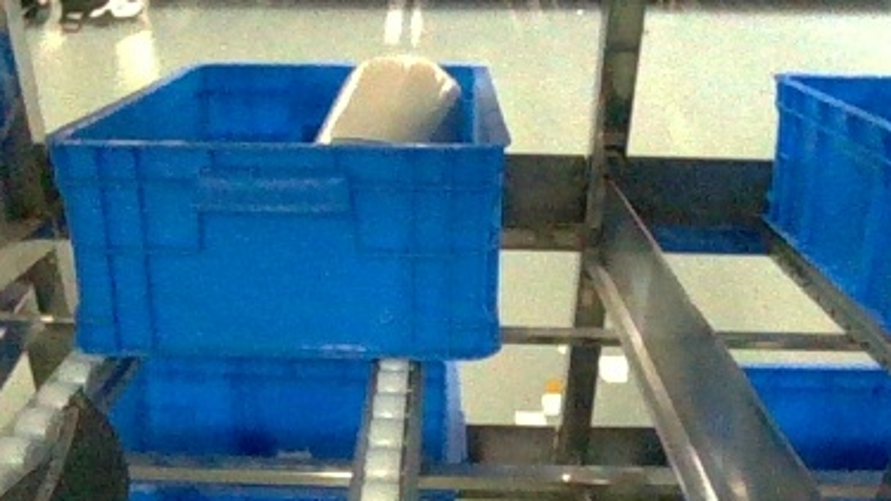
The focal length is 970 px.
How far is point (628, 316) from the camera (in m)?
0.866
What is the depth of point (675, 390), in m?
0.689
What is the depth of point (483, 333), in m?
0.705
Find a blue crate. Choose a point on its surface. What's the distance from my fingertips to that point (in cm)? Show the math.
Where the fingertips would meet: pixel (528, 459), depth ≈ 10.0 cm
Blue crate: pixel (231, 236), depth ≈ 67.3 cm
Ahead = object depth - fingertip depth = 67.3 - 10.0 = 57.3 cm
Right of the fingertips ≈ -15.7 cm
Down from the fingertips ≈ -2.7 cm
Distance = √(ahead² + right² + down²) = √(57.3² + (-15.7)² + (-2.7)²) = 59.5 cm
